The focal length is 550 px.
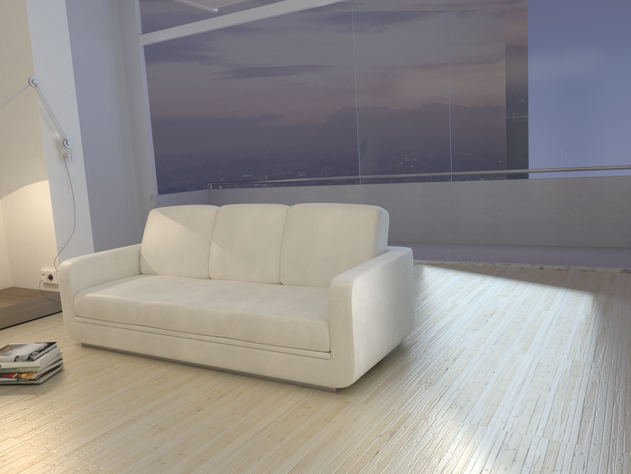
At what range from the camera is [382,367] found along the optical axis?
2930 millimetres

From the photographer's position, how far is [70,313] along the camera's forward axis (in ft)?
11.7

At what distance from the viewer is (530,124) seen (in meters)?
4.94

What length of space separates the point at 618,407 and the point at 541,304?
165cm

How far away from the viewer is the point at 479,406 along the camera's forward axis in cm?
242

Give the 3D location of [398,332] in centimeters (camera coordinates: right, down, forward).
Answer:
(46, 52, 301)

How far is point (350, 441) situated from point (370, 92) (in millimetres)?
4207

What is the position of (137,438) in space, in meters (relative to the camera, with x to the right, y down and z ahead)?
(-0.75, 0.85, 2.31)

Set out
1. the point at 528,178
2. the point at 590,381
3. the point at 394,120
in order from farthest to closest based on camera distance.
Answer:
the point at 394,120
the point at 528,178
the point at 590,381

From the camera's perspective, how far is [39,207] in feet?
14.8

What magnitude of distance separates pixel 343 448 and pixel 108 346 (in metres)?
1.92

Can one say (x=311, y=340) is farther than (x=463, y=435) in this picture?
Yes

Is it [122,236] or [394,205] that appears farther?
[122,236]

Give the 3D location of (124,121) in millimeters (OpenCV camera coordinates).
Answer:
(-2576, -1561, 7382)

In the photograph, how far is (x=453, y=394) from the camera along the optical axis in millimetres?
2557

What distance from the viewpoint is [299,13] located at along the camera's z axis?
1073cm

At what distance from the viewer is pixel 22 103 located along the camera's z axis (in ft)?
14.5

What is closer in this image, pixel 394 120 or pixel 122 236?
pixel 394 120

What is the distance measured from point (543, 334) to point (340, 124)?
8.40 meters

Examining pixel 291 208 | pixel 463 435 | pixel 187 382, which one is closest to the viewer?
pixel 463 435

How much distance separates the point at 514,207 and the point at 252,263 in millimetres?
2842

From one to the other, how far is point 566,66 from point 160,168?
788cm

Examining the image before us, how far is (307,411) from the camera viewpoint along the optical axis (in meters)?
2.47
